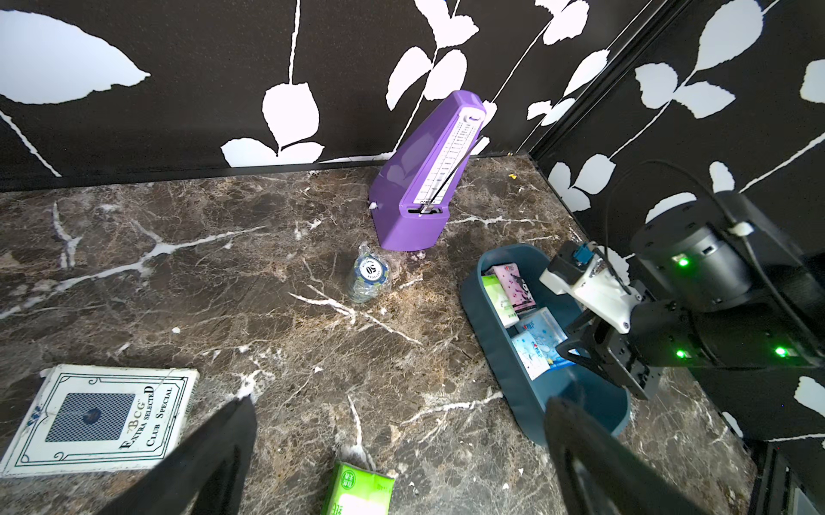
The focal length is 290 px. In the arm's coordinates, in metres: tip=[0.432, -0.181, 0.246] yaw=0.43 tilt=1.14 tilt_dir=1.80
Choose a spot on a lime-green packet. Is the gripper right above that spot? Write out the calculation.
Lime-green packet: at (359, 494)
Where the gripper would land: (308, 453)
Offset right in the picture ≈ 0.043 m
Offset up in the picture ≈ -0.027 m
Picture right, in the arm's axes = (cos(yaw), sin(yaw)) = (cos(0.43), sin(0.43)) = (0.909, 0.417)
Picture up, in the arm's axes = (-sin(yaw), cos(yaw)) = (-0.417, 0.909)
Move = offset right × picture right + offset up × picture up = 0.043 × (0.909, 0.417) + (-0.027) × (-0.417, 0.909) = (0.050, -0.007) m
Goal = tip + move = (0.432, -0.181) + (0.050, -0.007) = (0.482, -0.188) m
Length of the move = √(0.050² + (-0.007)²) = 0.050 m
Lined up (within 0.02 m)? 0.050 ≥ 0.02, so no
